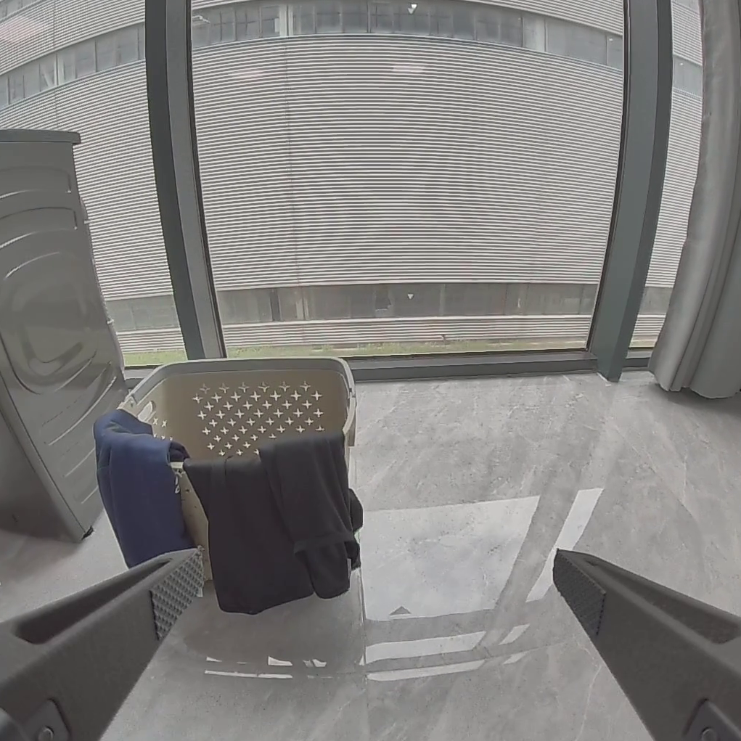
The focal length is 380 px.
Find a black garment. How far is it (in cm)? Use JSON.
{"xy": [306, 467], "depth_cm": 46.1}
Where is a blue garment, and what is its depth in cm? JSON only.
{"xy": [137, 482], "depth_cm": 45.1}
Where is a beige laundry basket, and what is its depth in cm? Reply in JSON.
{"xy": [224, 406], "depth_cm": 73.3}
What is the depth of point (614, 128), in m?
1.053
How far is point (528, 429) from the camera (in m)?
1.074
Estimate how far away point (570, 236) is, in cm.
124.0
